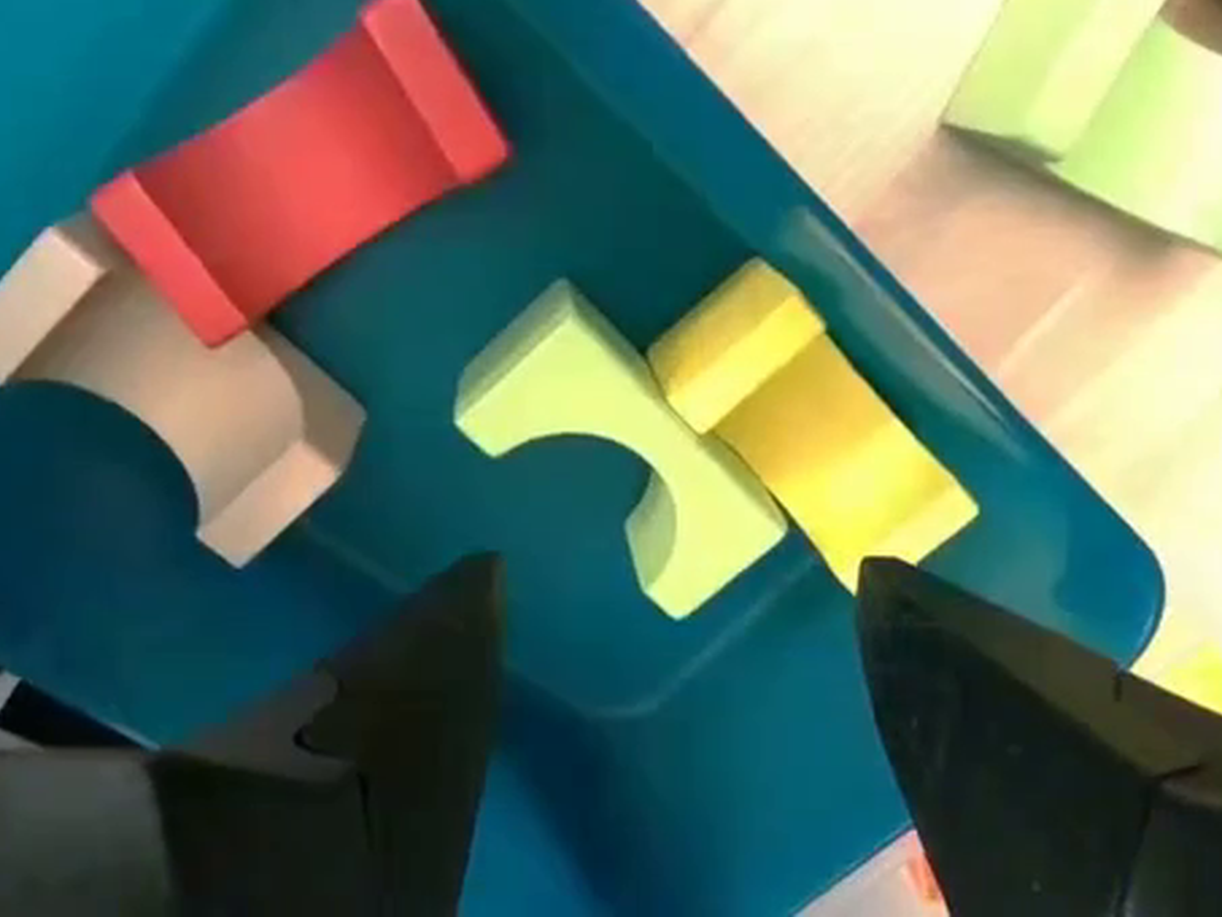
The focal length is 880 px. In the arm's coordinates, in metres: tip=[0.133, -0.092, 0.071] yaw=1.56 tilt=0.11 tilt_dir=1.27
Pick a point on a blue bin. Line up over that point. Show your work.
Blue bin: at (694, 796)
Spot straight below the gripper: (608, 443)
Error right in the picture ~ 0.021 m
Error up in the picture ~ -0.088 m
Picture right, in the arm's axes = (cos(yaw), sin(yaw)) = (cos(1.56), sin(1.56)) = (0.011, 1.000)
Picture up, in the arm's axes = (-sin(yaw), cos(yaw)) = (-1.000, 0.011)
Move = error right * picture right + error up * picture up = 0.021 * (0.011, 1.000) + (-0.088) * (-1.000, 0.011) = (0.088, 0.020) m
Target = tip + move = (0.133, -0.092) + (0.088, 0.020) = (0.221, -0.072) m
Distance to move = sqrt(0.088**2 + 0.020**2) = 0.090 m
Lined up before moving (within 0.02 m)? 0.090 >= 0.02, so no
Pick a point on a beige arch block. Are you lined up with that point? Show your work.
Beige arch block: at (257, 422)
Spot straight below the gripper: (608, 443)
Error right in the picture ~ -0.063 m
Error up in the picture ~ 0.002 m
Picture right, in the arm's axes = (cos(yaw), sin(yaw)) = (cos(1.56), sin(1.56)) = (0.011, 1.000)
Picture up, in the arm's axes = (-sin(yaw), cos(yaw)) = (-1.000, 0.011)
Move = error right * picture right + error up * picture up = -0.063 * (0.011, 1.000) + 0.002 * (-1.000, 0.011) = (-0.003, -0.063) m
Target = tip + move = (0.133, -0.092) + (-0.003, -0.063) = (0.130, -0.155) m
Distance to move = sqrt((-0.003)**2 + (-0.063)**2) = 0.063 m
Lined up (within 0.02 m)? 0.063 >= 0.02, so no
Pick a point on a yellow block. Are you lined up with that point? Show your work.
Yellow block: at (753, 322)
Spot straight below the gripper: (608, 443)
Error right in the picture ~ 0.026 m
Error up in the picture ~ 0.021 m
Picture right, in the arm's axes = (cos(yaw), sin(yaw)) = (cos(1.56), sin(1.56)) = (0.011, 1.000)
Picture up, in the arm's axes = (-sin(yaw), cos(yaw)) = (-1.000, 0.011)
Move = error right * picture right + error up * picture up = 0.026 * (0.011, 1.000) + 0.021 * (-1.000, 0.011) = (-0.021, 0.026) m
Target = tip + move = (0.133, -0.092) + (-0.021, 0.026) = (0.112, -0.066) m
Distance to move = sqrt((-0.021)**2 + 0.026**2) = 0.033 m
Lined up (within 0.02 m)? 0.033 >= 0.02, so no
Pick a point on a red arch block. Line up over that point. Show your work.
Red arch block: at (238, 214)
Spot straight below the gripper: (608, 443)
Error right in the picture ~ -0.059 m
Error up in the picture ~ 0.040 m
Picture right, in the arm's axes = (cos(yaw), sin(yaw)) = (cos(1.56), sin(1.56)) = (0.011, 1.000)
Picture up, in the arm's axes = (-sin(yaw), cos(yaw)) = (-1.000, 0.011)
Move = error right * picture right + error up * picture up = -0.059 * (0.011, 1.000) + 0.040 * (-1.000, 0.011) = (-0.041, -0.059) m
Target = tip + move = (0.133, -0.092) + (-0.041, -0.059) = (0.092, -0.151) m
Distance to move = sqrt((-0.041)**2 + (-0.059)**2) = 0.072 m
Lined up before moving (within 0.02 m)? 0.072 >= 0.02, so no
